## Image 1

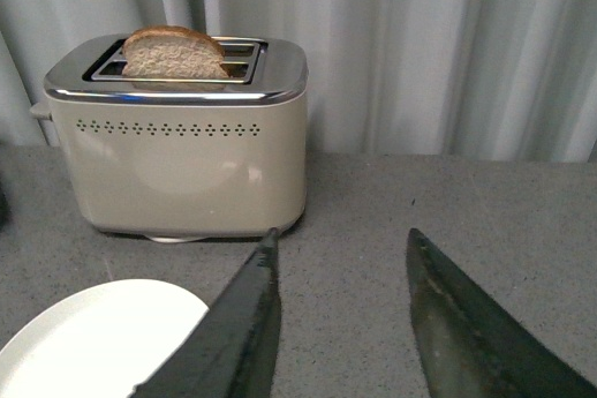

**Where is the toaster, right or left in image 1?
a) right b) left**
b)

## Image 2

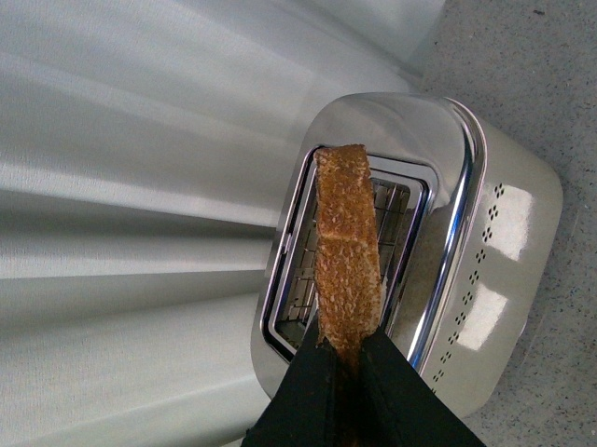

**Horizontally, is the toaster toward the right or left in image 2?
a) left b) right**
b)

